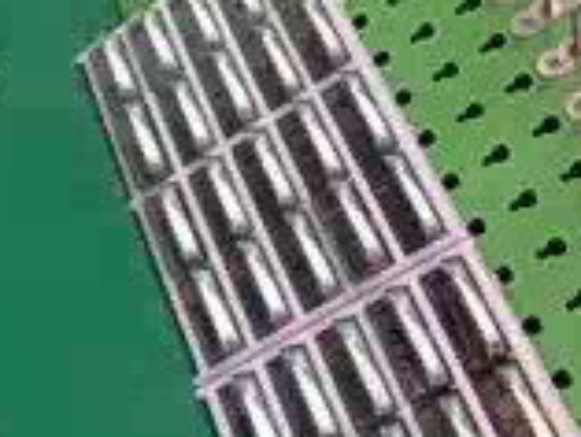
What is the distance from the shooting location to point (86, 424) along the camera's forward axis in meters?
0.458

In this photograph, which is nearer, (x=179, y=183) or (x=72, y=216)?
(x=72, y=216)

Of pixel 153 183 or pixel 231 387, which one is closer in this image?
pixel 231 387

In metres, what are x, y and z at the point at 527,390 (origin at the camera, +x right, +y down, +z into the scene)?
(0.148, 0.108, 0.489)

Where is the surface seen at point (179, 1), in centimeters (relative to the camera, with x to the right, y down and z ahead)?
(-9.4, -18.5, 70.1)

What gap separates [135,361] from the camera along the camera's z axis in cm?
53.6

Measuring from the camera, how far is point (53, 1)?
0.761 m

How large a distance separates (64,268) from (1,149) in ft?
0.294

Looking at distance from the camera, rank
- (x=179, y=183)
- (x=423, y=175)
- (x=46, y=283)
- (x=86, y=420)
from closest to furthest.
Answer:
(x=86, y=420) < (x=46, y=283) < (x=423, y=175) < (x=179, y=183)

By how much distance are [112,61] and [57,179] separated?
0.158m

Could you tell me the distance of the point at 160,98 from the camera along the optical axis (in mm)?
671

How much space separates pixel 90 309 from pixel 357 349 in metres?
0.179

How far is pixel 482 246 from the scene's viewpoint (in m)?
0.688

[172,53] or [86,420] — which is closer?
[86,420]

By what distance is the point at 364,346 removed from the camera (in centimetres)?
54.0

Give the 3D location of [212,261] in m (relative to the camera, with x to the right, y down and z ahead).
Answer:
(-0.058, 0.033, 0.606)

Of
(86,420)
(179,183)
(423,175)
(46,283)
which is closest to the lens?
(86,420)

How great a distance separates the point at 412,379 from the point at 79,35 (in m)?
0.472

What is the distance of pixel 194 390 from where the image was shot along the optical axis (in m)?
0.581

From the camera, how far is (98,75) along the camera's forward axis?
0.705 metres

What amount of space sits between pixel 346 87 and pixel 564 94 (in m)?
0.218

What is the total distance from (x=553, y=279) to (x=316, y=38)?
27.6 centimetres

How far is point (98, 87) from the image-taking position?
2.301 ft
